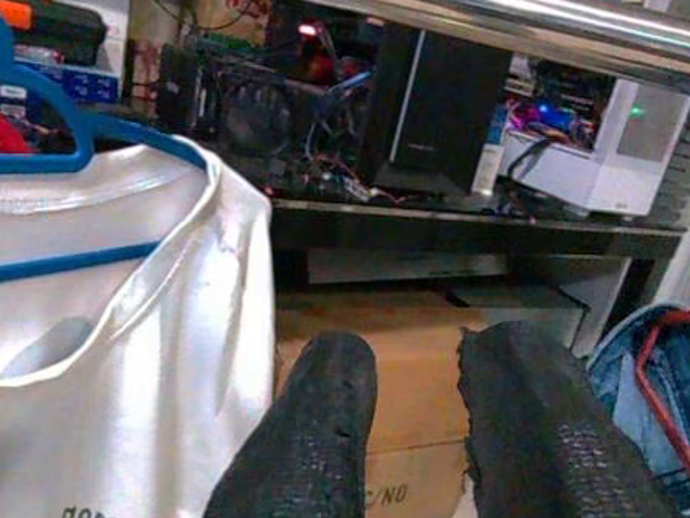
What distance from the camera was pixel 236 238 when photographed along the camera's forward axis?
36.7 centimetres

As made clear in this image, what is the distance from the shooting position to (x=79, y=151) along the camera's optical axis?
297 millimetres

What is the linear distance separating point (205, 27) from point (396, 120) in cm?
56.2

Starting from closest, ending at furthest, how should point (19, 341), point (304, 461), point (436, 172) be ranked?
point (304, 461), point (19, 341), point (436, 172)

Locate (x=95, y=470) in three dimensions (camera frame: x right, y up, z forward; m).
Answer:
(-0.134, -0.114, 0.338)

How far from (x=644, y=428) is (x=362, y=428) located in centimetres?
25.3

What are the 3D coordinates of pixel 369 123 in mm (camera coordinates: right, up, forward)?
(37, 191, 899)

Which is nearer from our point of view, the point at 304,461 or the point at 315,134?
the point at 304,461

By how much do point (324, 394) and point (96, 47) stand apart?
1.13 m

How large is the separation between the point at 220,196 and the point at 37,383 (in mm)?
134

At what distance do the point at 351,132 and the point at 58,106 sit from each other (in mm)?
651

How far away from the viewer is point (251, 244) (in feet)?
1.24

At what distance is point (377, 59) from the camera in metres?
0.88

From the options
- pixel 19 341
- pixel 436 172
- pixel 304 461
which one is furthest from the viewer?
pixel 436 172

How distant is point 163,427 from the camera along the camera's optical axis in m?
0.35

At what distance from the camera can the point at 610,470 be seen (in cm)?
6.1

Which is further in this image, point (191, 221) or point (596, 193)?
point (596, 193)

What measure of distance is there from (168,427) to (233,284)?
88 mm

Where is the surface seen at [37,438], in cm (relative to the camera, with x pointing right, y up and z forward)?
(-15.4, -9.0, 31.7)

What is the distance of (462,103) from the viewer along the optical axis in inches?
36.09

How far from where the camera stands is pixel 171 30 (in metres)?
1.26

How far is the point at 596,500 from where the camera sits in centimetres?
5.8

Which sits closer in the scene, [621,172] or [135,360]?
[135,360]
